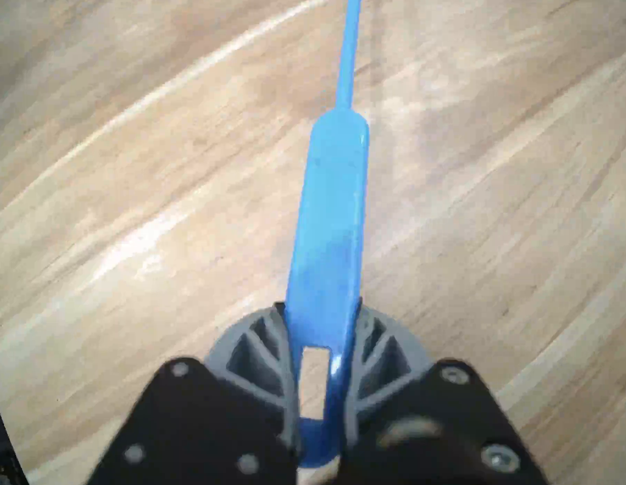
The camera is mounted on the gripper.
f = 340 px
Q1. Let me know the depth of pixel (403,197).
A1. About 0.185 m.

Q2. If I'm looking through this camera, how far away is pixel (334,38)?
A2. About 0.210 m.

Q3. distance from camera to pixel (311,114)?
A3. About 0.200 m.

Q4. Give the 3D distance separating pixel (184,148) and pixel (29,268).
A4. About 0.128 m.

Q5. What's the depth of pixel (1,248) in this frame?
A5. About 0.200 m.

